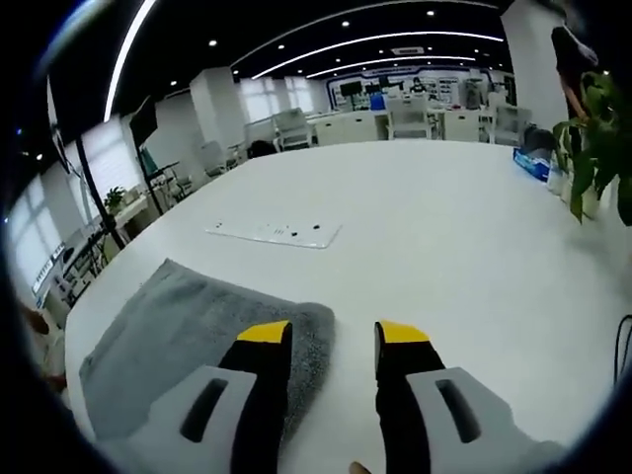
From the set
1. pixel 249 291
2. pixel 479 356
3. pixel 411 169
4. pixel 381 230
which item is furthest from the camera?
pixel 411 169

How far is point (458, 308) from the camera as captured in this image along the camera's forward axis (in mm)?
150

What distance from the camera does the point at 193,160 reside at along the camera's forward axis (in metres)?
3.883

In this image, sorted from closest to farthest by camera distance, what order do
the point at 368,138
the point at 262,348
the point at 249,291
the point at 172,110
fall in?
the point at 262,348
the point at 249,291
the point at 368,138
the point at 172,110

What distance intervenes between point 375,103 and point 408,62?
402.2 cm

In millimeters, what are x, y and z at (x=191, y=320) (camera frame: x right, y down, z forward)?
(-165, 110, 198)

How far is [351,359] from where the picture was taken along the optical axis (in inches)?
5.53

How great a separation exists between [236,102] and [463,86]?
438.2 centimetres

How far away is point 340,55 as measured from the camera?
4500 mm

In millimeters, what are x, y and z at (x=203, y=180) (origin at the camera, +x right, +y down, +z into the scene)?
(-1846, -749, 2689)

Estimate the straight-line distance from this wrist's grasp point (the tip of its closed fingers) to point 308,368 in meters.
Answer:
0.059

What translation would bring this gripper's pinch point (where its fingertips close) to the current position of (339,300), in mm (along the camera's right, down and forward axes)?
(0, 12, 66)

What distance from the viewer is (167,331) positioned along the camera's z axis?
184mm

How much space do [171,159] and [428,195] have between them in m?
4.991

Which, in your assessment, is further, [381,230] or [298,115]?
[298,115]

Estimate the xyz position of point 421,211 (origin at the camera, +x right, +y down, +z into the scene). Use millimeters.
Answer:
(139, -27, 288)

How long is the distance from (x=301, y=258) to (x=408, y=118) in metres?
2.376

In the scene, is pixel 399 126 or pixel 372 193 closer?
pixel 372 193

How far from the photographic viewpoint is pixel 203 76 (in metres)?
2.853

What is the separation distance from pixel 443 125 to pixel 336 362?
2.476m

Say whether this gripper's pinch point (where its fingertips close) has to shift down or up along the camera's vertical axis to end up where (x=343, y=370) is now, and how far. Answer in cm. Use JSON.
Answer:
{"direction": "down", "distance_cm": 5.2}

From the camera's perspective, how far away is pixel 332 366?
0.454 feet

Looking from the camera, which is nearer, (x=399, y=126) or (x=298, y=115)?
(x=399, y=126)

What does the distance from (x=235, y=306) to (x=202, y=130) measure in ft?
15.526

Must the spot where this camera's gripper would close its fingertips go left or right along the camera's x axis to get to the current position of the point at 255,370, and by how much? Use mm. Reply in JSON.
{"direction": "left", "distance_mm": 37}

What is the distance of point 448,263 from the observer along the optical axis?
0.196m

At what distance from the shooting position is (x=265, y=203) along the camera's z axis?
43.6cm
